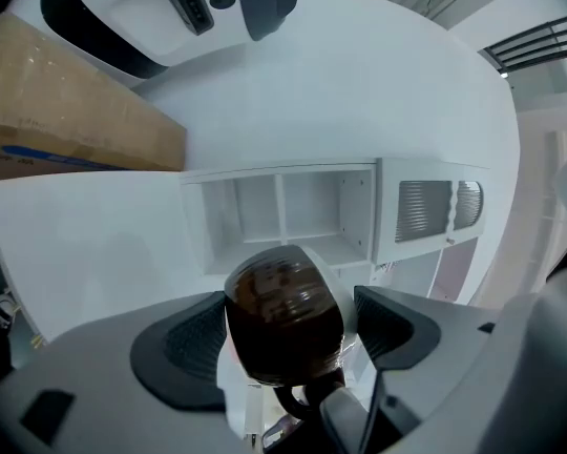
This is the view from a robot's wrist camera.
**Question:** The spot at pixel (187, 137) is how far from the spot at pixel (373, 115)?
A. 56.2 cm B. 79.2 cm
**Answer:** B

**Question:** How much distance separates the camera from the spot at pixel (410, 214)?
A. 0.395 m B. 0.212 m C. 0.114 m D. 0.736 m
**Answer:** A

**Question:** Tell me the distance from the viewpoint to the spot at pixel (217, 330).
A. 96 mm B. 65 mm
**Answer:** A

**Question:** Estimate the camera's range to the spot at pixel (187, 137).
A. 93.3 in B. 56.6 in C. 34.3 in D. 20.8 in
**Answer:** D

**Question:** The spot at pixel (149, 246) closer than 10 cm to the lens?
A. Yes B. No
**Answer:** B

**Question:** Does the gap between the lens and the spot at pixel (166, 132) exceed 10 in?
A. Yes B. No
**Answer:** A

